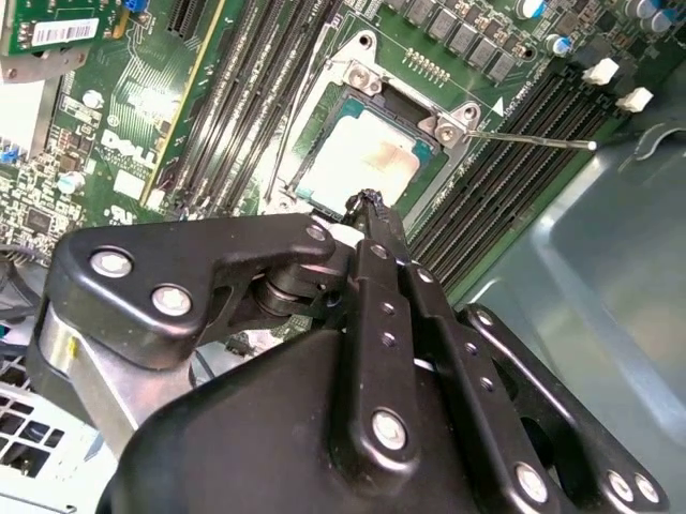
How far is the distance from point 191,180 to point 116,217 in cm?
5.2

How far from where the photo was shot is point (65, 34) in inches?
5.36

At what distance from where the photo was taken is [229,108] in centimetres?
19.0

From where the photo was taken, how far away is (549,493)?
0.219 feet

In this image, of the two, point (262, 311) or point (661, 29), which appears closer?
point (262, 311)

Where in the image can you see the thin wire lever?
(536, 138)

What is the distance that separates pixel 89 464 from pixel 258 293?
15.6cm

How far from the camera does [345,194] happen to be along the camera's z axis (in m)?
0.20

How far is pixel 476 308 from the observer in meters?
0.13

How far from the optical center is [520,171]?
20.3cm

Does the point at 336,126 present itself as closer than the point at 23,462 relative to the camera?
Yes

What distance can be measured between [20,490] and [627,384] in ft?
0.93

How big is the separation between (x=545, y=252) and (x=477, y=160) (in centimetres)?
5.6

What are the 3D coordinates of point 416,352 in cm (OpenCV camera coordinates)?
(1.9, 2.5, 10.8)

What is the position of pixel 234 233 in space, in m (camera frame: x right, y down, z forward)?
(-0.025, -0.005, 0.099)

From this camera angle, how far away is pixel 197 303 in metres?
0.07

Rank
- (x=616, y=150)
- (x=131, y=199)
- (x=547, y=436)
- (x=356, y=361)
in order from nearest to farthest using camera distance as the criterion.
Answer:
(x=356, y=361), (x=547, y=436), (x=616, y=150), (x=131, y=199)

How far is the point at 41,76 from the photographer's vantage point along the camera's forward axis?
0.465ft
